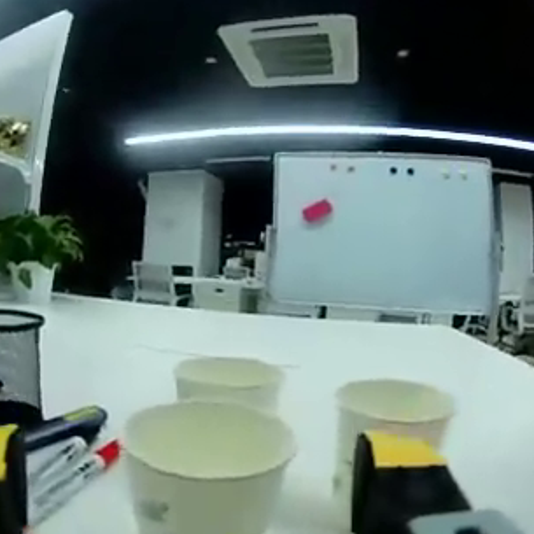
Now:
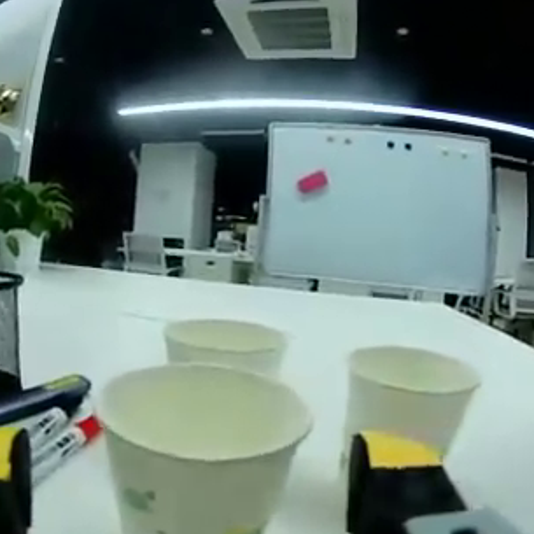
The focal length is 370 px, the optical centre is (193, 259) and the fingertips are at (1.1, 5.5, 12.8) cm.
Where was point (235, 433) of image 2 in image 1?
[234, 456]
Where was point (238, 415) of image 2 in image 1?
[237, 443]
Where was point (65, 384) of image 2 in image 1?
[83, 415]
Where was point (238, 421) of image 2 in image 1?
[238, 448]
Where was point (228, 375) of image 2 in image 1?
[229, 410]
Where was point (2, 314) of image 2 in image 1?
[24, 351]
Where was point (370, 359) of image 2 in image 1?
[359, 393]
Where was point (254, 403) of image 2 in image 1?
[251, 433]
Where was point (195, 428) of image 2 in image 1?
[201, 454]
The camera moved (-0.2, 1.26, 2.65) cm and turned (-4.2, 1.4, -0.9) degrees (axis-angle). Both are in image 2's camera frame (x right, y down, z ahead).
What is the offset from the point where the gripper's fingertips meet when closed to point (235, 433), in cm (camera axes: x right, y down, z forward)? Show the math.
In image 1: (234, 456)
Lens distortion: too large to triangulate
Estimated depth ~ 13.8 cm
Right of the camera ~ 1.7 cm
Down from the camera ~ 7.1 cm
Offset = (right, down, depth) - fingertips = (1.7, 7.1, 13.8) - (1.1, 5.5, 12.8) = (0.6, 1.6, 1.0) cm
Would the fingertips close on that exact spot? maybe
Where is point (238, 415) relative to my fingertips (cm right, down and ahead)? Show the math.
In image 1: (237, 443)
Lens distortion: too large to triangulate
Estimated depth ~ 13.9 cm
Right of the camera ~ 1.8 cm
Down from the camera ~ 6.3 cm
Offset = (right, down, depth) - fingertips = (1.8, 6.3, 13.9) - (1.1, 5.5, 12.8) = (0.7, 0.8, 1.1) cm
Would the fingertips close on that exact spot? maybe
